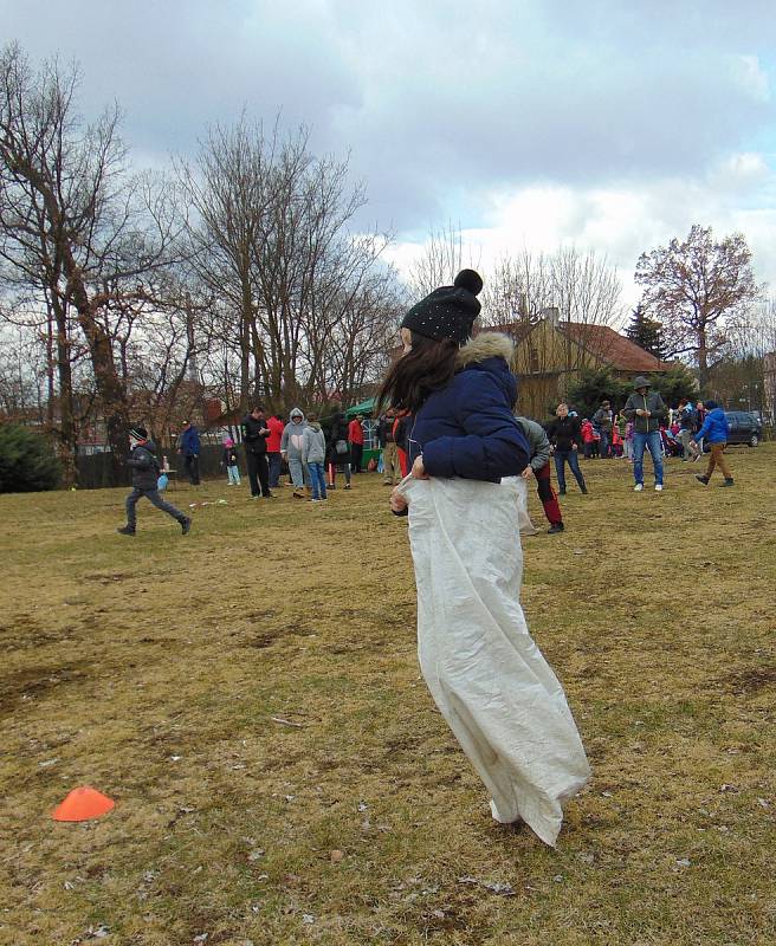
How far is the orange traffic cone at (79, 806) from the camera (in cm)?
368.2
